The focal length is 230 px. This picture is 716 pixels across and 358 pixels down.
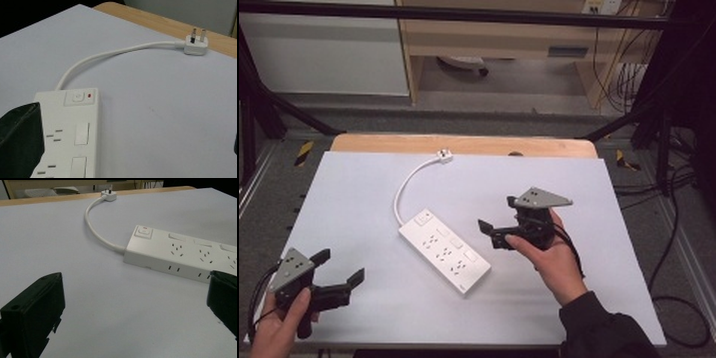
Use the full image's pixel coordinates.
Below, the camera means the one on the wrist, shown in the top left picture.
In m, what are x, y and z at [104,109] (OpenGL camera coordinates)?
(-0.019, -0.027, -0.304)

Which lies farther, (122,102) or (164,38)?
(164,38)

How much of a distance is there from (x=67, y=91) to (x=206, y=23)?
136.8 cm

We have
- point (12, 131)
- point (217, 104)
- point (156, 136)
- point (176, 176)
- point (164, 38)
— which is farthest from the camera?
point (164, 38)

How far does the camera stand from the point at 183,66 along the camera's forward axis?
361 millimetres

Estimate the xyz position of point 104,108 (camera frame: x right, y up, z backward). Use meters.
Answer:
(-0.019, -0.026, -0.305)

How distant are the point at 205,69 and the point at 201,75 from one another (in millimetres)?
18

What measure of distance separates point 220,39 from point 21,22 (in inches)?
37.97

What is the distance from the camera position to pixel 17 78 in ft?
1.222

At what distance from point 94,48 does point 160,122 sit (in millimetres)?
208

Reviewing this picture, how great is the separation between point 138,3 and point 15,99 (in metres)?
1.511

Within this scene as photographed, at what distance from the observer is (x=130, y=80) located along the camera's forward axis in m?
0.345

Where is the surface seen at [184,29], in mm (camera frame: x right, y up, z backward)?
(139, 126, -489)

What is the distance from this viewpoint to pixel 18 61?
0.411 m

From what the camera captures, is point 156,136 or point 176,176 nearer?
point 176,176

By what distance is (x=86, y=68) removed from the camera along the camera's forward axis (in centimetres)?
37.9

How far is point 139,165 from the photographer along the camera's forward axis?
236mm

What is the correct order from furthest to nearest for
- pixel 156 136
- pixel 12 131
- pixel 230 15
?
pixel 230 15 > pixel 156 136 > pixel 12 131

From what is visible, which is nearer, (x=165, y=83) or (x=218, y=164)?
(x=218, y=164)

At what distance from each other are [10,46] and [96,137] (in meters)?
0.319

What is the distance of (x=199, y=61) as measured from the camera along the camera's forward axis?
36.5 centimetres

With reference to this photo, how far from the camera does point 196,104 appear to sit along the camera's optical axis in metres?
0.297

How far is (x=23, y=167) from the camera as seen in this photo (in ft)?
0.257
